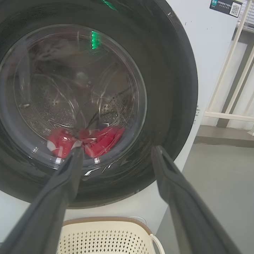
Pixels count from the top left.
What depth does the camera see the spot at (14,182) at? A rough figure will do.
Approx. 0.36 meters

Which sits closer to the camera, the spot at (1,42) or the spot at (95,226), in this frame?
The spot at (1,42)

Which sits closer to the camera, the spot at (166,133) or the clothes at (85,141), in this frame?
The spot at (166,133)

